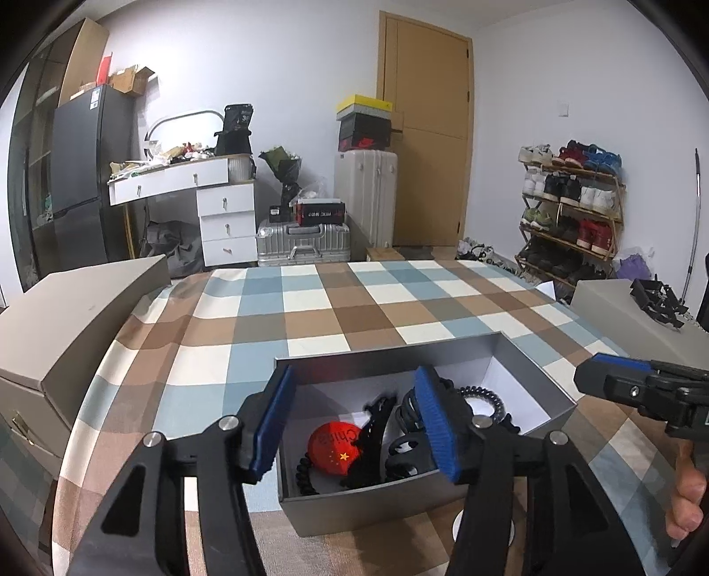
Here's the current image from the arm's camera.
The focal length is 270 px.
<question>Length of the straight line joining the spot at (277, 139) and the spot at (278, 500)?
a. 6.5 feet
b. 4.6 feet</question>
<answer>a</answer>
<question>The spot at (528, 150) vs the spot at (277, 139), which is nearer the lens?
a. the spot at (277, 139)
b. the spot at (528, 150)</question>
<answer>b</answer>
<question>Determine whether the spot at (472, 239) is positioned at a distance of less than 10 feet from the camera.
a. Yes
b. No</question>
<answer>a</answer>
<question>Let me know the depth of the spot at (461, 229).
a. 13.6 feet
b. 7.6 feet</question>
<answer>b</answer>
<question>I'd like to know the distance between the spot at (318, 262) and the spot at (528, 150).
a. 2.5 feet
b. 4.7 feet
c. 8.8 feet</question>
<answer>b</answer>
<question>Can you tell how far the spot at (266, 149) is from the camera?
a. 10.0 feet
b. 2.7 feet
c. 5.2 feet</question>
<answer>c</answer>
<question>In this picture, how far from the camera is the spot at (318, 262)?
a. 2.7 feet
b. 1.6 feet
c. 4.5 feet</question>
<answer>c</answer>
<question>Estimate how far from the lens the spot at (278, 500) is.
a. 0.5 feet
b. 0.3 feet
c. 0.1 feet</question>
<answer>b</answer>
